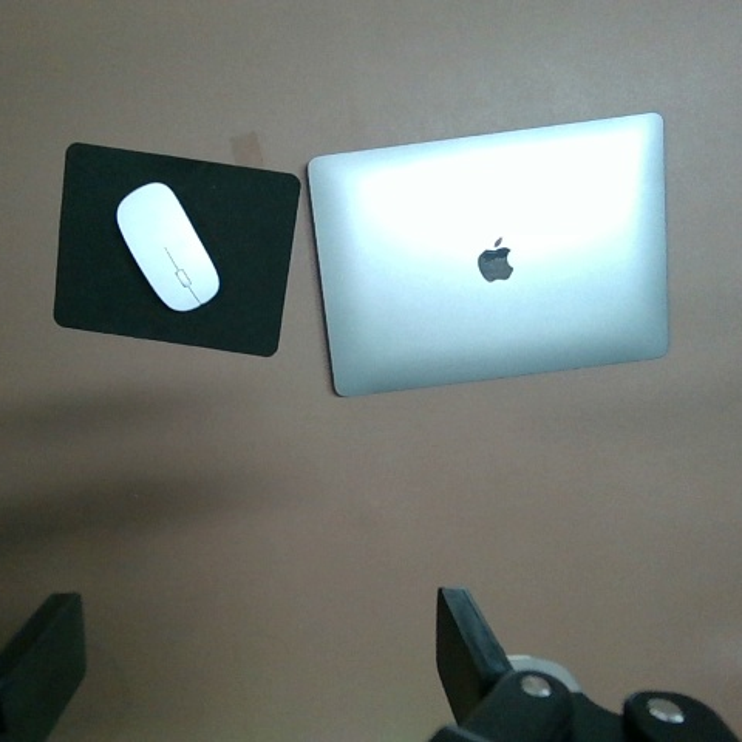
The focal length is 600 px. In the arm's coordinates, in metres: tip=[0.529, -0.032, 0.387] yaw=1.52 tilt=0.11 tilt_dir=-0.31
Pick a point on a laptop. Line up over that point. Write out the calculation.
Laptop: at (495, 252)
Where the gripper would land: (302, 362)
Error right in the image ≈ 0.170 m
Error up in the image ≈ 0.096 m
Image right, in the arm's axes = (cos(yaw), sin(yaw)) = (cos(1.52), sin(1.52)) = (0.051, 0.999)
Image up, in the arm's axes = (-sin(yaw), cos(yaw)) = (-0.999, 0.051)
Move = error right × image right + error up × image up = 0.170 × (0.051, 0.999) + 0.096 × (-0.999, 0.051) = (-0.087, 0.175) m
Goal = tip + move = (0.529, -0.032) + (-0.087, 0.175) = (0.442, 0.143) m
Length of the move = √((-0.087)² + 0.175²) = 0.195 m
Lined up to begin with (within 0.02 m)? 0.195 ≥ 0.02, so no
